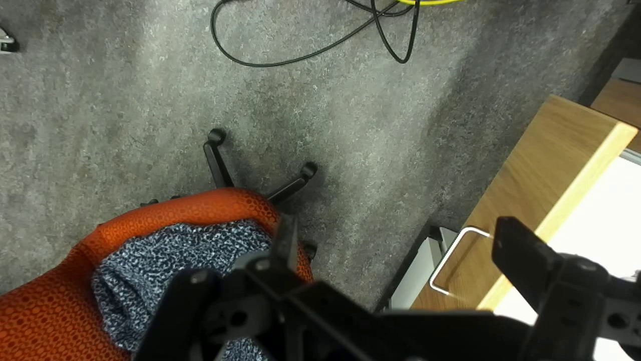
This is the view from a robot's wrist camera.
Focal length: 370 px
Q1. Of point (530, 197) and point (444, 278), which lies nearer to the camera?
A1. point (530, 197)

